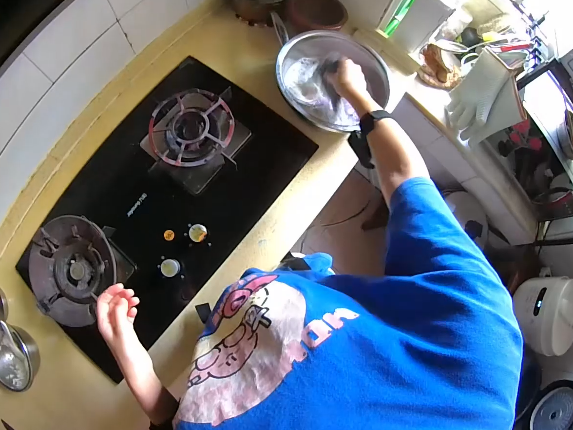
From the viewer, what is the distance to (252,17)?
72.8 centimetres

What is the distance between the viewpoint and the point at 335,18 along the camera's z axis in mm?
657

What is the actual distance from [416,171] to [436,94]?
0.711 meters

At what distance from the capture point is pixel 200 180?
658 mm

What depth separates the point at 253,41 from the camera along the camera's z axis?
74.4cm

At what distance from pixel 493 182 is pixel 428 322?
946 mm

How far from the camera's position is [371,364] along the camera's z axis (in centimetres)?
20.2

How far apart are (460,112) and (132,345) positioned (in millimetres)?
1010

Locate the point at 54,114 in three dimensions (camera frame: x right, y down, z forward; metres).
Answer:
(-0.523, -0.234, 0.505)

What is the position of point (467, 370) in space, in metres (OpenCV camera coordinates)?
(0.127, 0.104, 0.157)

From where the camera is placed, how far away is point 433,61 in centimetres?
86.1

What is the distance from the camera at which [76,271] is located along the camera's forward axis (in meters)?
0.533

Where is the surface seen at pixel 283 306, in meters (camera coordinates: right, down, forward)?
(-0.002, 0.097, 0.308)

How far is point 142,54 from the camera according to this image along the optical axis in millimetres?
625

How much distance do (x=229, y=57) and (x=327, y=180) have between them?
424 millimetres

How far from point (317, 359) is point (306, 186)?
0.477 m

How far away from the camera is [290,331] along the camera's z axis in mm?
267

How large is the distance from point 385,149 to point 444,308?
263 mm
